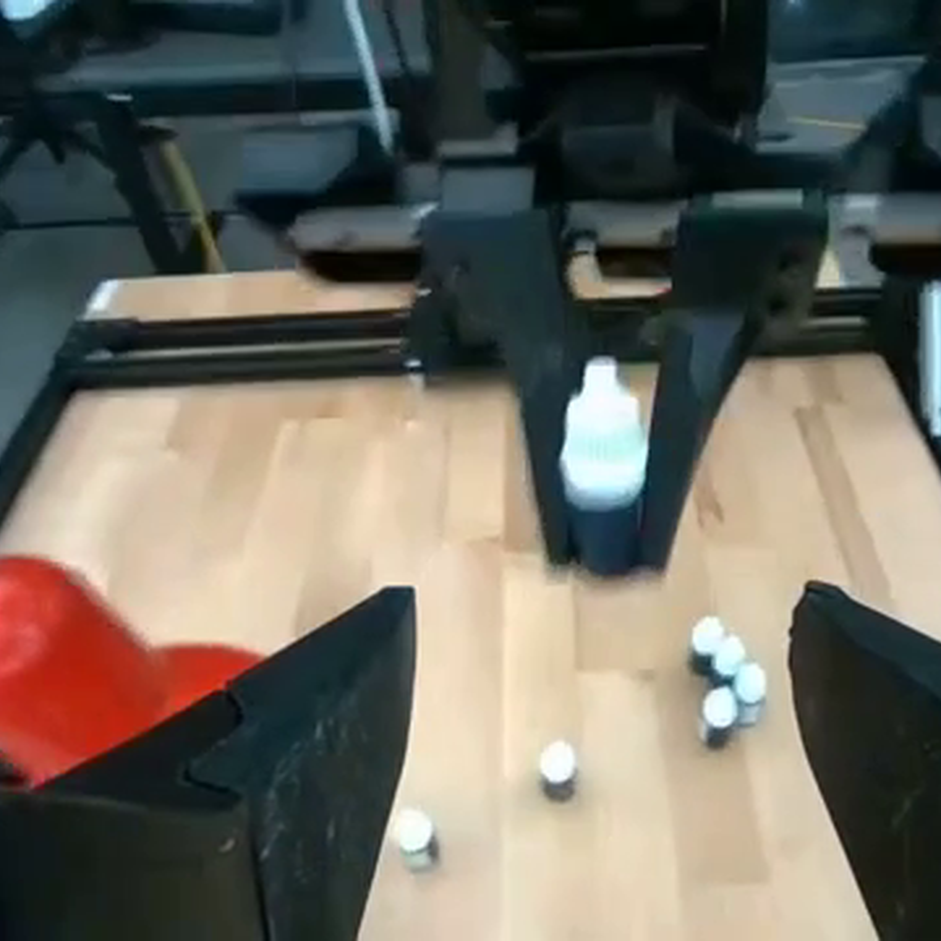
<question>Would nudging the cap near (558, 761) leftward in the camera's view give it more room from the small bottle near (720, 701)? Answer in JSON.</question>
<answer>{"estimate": "yes"}</answer>
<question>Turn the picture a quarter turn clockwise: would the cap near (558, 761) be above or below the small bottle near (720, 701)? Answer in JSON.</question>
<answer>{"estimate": "above"}</answer>
